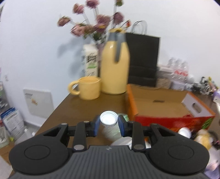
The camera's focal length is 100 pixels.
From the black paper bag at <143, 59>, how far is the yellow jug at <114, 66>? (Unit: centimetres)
Roughly 22.6 centimetres
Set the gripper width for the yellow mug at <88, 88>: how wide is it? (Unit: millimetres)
Roughly 148 millimetres
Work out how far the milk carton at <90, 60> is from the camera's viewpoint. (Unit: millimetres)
Roughly 533 millimetres
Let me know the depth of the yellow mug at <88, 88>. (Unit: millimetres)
Roughly 415 millimetres
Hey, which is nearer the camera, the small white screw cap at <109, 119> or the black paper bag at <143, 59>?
The small white screw cap
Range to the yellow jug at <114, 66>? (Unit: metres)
Roughly 0.448 metres
